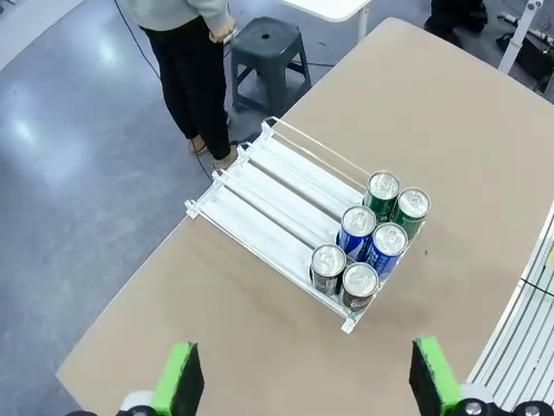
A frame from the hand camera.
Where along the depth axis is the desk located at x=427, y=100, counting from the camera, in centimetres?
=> 85.1
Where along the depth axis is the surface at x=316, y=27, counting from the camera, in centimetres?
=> 229.5
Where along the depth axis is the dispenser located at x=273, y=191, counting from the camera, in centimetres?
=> 76.6
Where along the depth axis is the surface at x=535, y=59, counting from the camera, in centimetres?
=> 211.4
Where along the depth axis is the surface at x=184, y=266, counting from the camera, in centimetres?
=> 71.8
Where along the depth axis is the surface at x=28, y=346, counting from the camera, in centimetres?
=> 152.9
